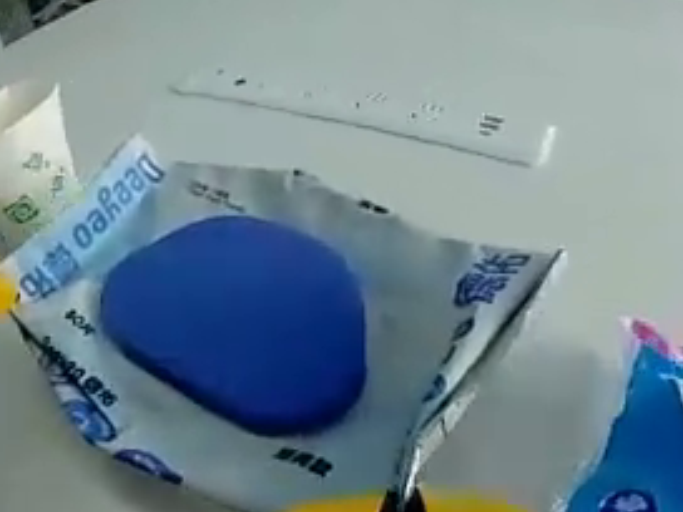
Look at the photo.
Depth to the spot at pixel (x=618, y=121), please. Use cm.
34.5 centimetres.
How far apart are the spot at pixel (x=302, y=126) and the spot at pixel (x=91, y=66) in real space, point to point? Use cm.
30.7 centimetres.
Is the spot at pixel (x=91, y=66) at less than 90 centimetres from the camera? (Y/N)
Y.
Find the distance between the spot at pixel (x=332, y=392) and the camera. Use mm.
185 millimetres.
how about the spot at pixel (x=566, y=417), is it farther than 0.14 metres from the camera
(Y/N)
Y.
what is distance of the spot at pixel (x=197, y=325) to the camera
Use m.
0.207 metres.
